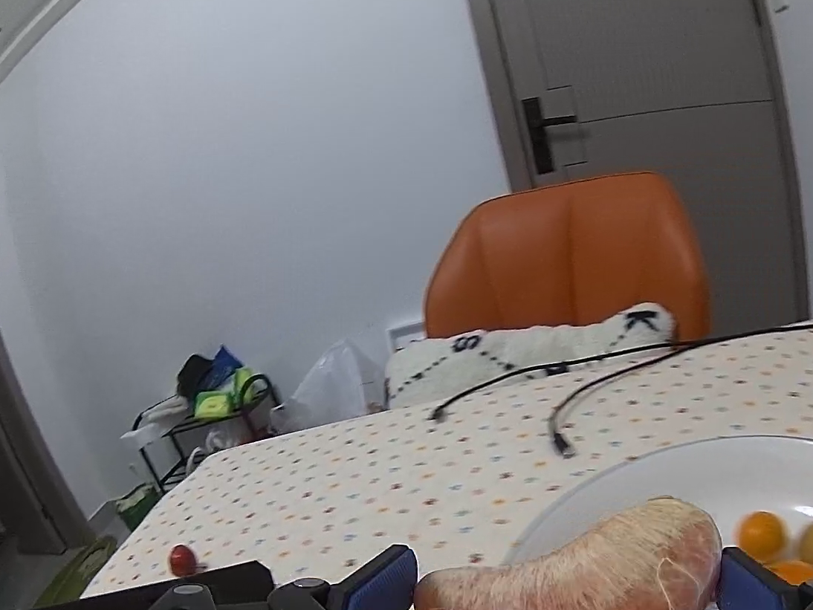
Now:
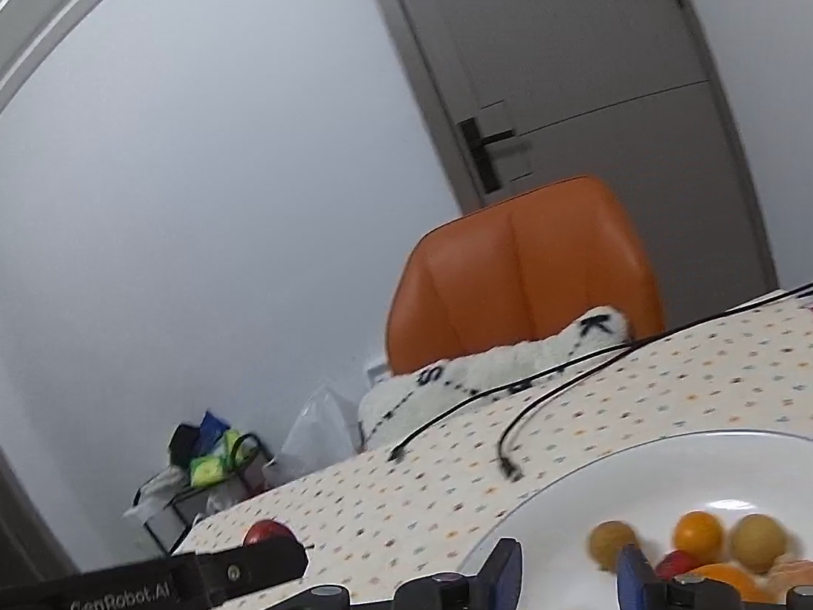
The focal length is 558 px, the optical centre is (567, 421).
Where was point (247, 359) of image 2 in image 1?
[272, 300]
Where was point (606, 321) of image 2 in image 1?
[652, 318]
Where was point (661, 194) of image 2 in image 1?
[710, 204]
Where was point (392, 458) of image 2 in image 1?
[433, 418]
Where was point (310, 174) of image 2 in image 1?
[365, 127]
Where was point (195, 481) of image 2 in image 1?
[199, 413]
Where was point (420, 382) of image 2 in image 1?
[455, 348]
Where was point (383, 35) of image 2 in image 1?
[460, 1]
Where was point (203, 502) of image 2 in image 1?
[204, 436]
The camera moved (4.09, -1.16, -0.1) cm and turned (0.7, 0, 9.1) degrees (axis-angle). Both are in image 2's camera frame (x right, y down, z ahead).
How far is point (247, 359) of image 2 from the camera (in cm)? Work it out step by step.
In image 1: (272, 300)
Lens distortion: too large to triangulate
Estimated depth ≈ 167.7 cm
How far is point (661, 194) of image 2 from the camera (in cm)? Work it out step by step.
In image 1: (710, 204)
Lens distortion: too large to triangulate
Estimated depth ≈ 157.1 cm
